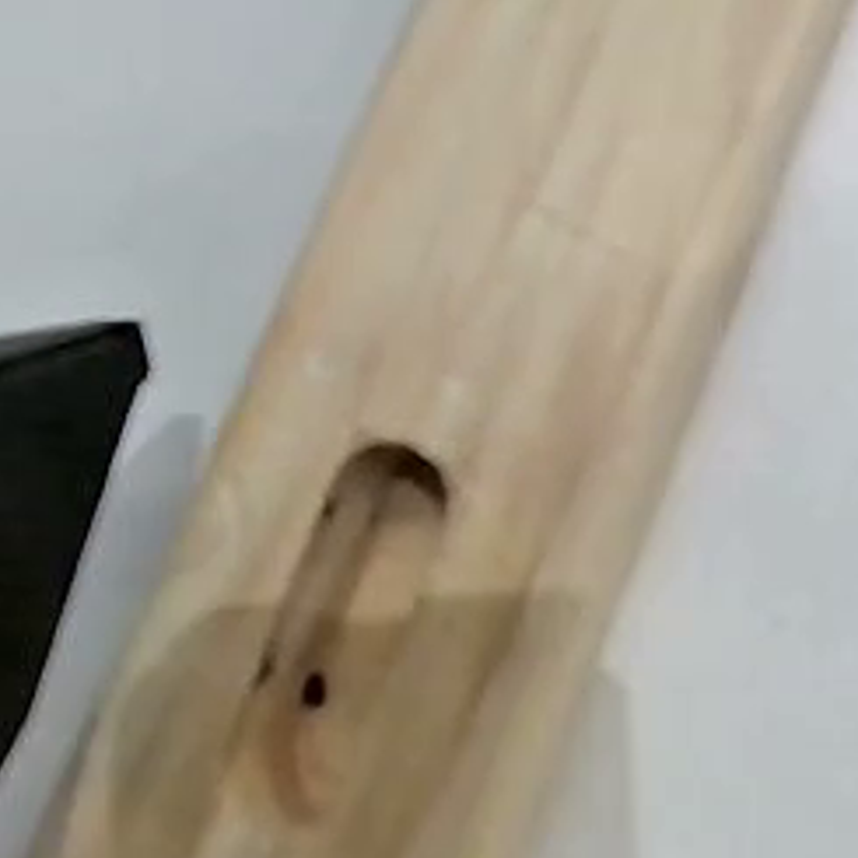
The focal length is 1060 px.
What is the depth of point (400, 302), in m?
0.10
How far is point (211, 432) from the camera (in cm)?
11.9
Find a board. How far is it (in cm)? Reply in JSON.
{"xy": [285, 835], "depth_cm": 8.9}
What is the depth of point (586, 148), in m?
0.10
